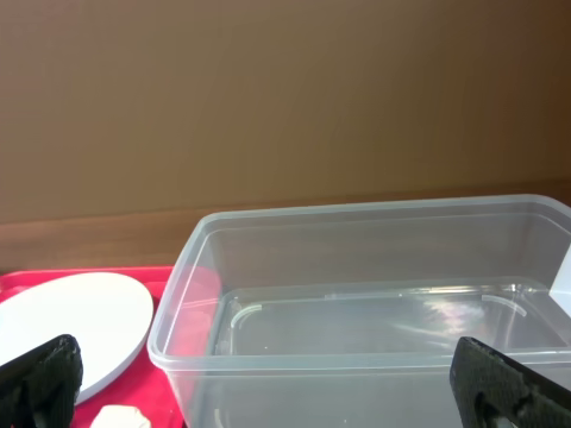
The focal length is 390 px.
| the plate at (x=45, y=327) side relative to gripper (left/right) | Left. |
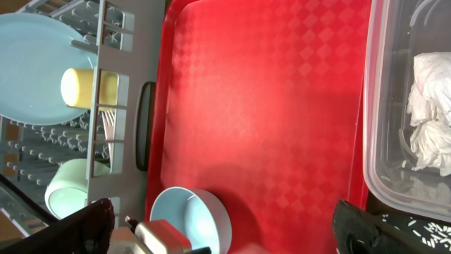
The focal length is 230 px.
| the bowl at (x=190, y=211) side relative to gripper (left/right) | Left. |
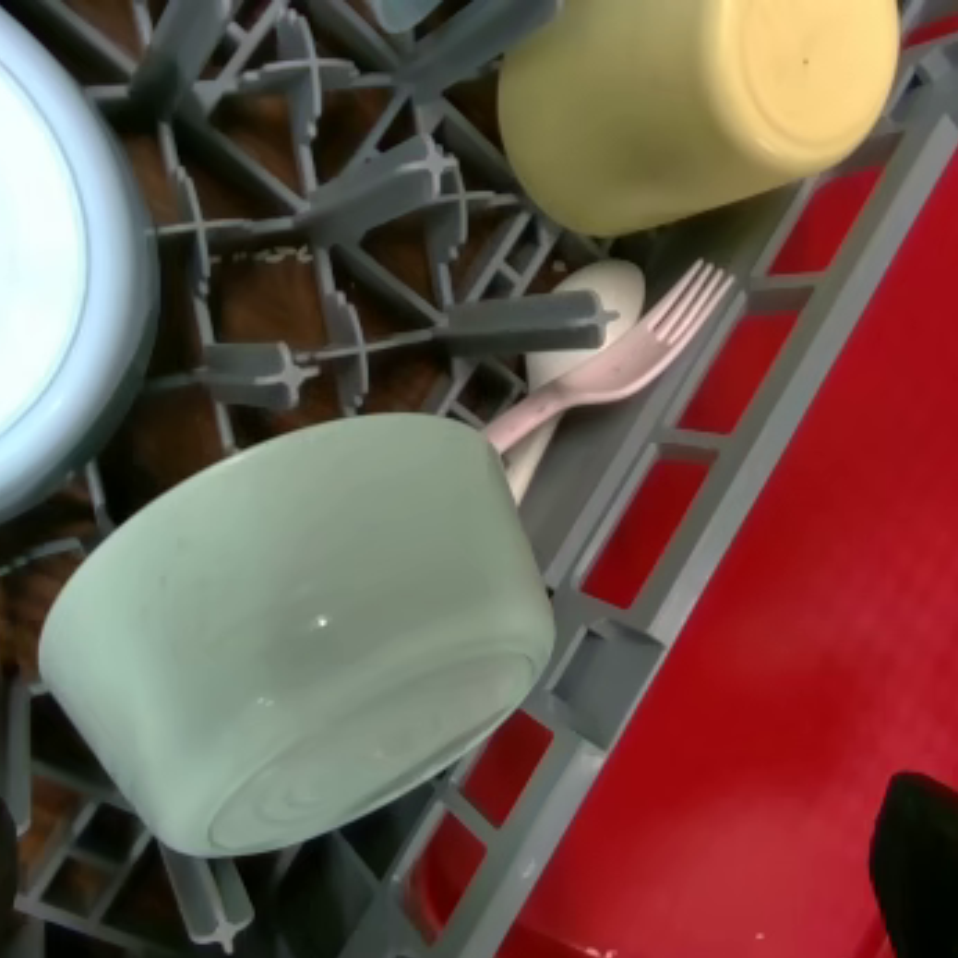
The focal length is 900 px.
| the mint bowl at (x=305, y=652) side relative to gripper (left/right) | Left. |
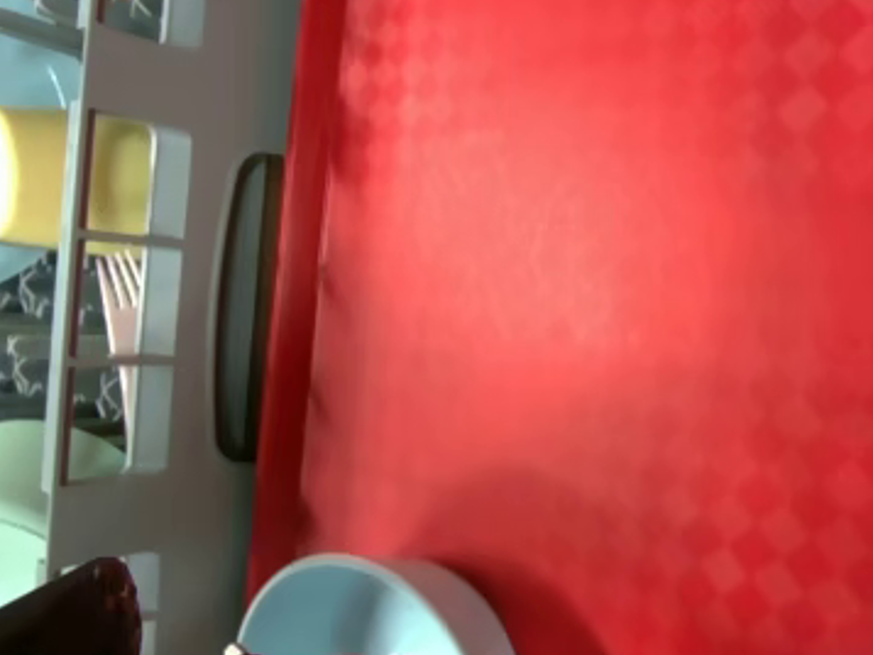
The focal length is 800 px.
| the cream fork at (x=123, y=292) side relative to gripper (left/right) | Left. |
